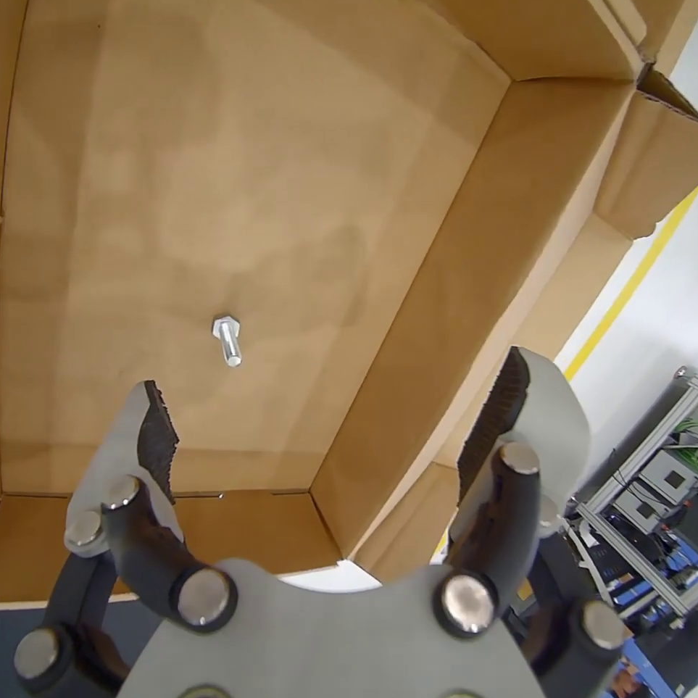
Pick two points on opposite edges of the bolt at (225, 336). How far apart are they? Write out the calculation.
Real size ≈ 2.7 cm
Opposite edges: (225, 315), (227, 365)
Apparent size = √((227 - 225)² + (365 - 315)²) = 50 px
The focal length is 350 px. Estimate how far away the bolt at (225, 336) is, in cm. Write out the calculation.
Distance from the camera = focal length × real size / apparent size = 350 × 2.7 / 50 = 18.9 cm
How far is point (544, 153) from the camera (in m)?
0.161
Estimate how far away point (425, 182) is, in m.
0.189
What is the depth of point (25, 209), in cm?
13.2
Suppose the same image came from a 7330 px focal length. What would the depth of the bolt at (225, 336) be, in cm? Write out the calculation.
Distance from the camera = focal length × real size / apparent size = 7330 × 2.7 / 50 = 395.8 cm
